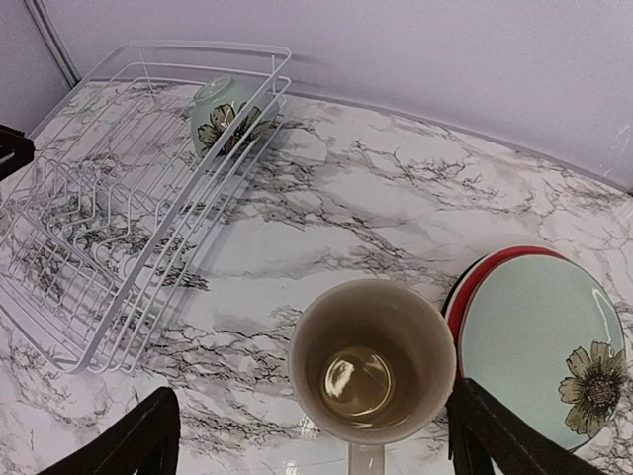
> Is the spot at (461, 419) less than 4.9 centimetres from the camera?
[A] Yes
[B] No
[B] No
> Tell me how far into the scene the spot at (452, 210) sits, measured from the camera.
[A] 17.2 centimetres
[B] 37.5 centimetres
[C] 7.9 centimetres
[B] 37.5 centimetres
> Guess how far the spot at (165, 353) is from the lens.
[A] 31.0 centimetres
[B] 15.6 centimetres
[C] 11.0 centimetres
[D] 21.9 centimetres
[A] 31.0 centimetres
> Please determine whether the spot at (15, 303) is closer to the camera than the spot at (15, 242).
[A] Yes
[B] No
[A] Yes
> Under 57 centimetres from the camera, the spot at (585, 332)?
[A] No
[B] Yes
[B] Yes
